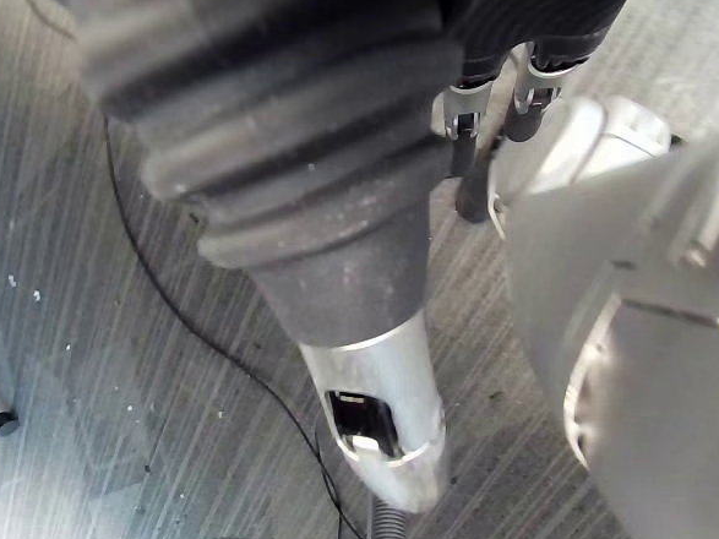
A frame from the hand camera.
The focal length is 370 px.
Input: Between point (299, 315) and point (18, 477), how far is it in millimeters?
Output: Around 1491 mm.
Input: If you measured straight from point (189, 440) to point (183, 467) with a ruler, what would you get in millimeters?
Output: Roughly 76 mm.
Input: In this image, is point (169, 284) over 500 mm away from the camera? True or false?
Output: true
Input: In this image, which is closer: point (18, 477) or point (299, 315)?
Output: Point (299, 315) is the nearer one.
